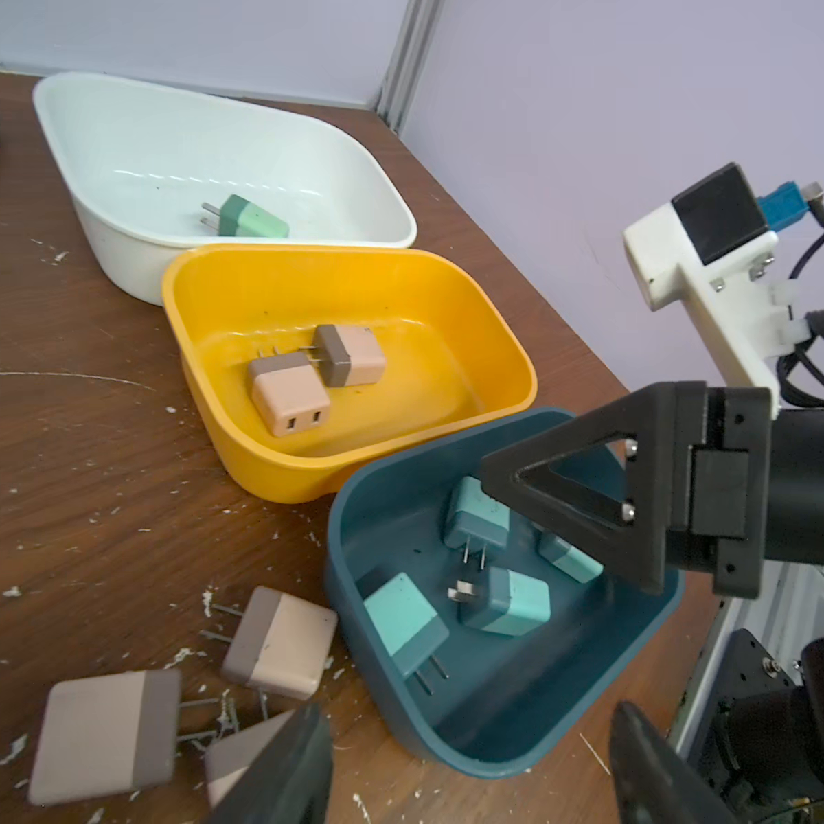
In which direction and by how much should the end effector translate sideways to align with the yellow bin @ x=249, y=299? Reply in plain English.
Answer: The off-center distance of the yellow bin @ x=249, y=299 from the gripper centerline is 0.153 metres left.
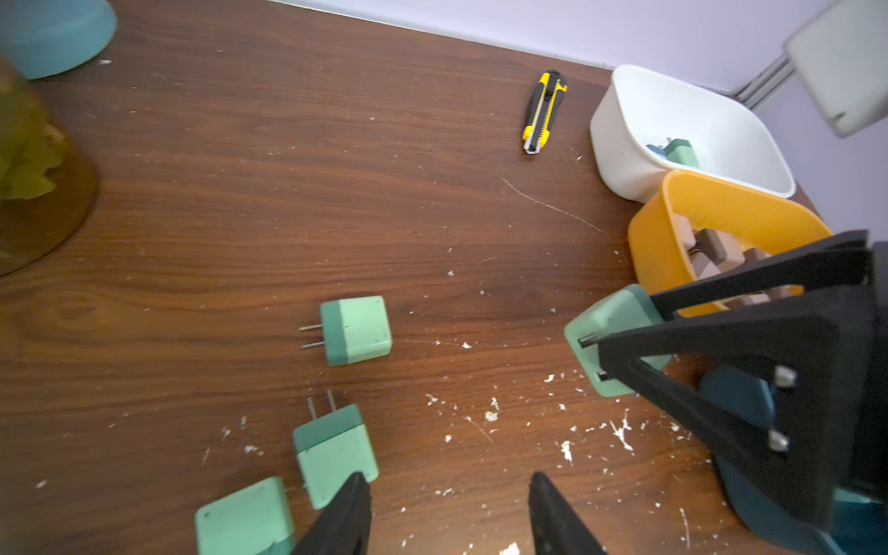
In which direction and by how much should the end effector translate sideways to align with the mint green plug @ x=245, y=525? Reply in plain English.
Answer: The off-center distance of the mint green plug @ x=245, y=525 from the gripper centerline is 0.107 metres left.
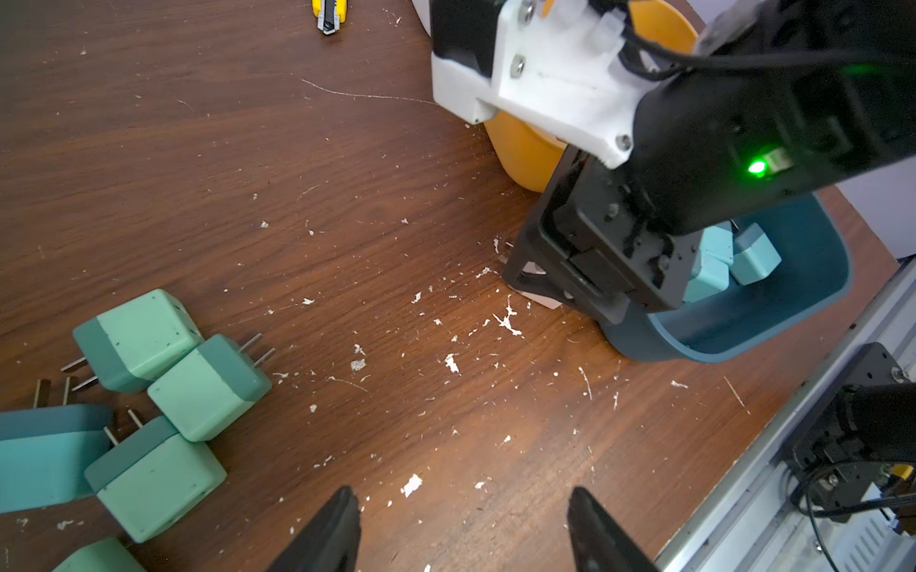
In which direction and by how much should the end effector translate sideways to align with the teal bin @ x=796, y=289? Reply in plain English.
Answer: The off-center distance of the teal bin @ x=796, y=289 from the gripper centerline is 0.325 metres right.
